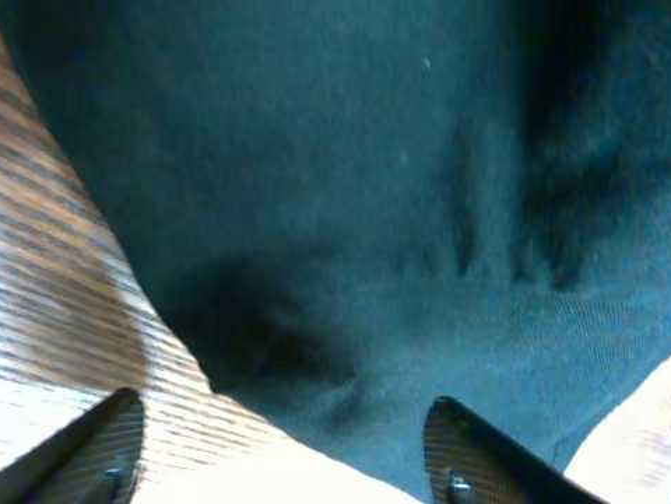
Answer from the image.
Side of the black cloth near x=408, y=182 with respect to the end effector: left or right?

right

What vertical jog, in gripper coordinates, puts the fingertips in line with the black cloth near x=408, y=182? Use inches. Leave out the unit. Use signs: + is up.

1.6

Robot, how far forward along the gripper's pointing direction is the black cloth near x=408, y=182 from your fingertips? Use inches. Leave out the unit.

1.1

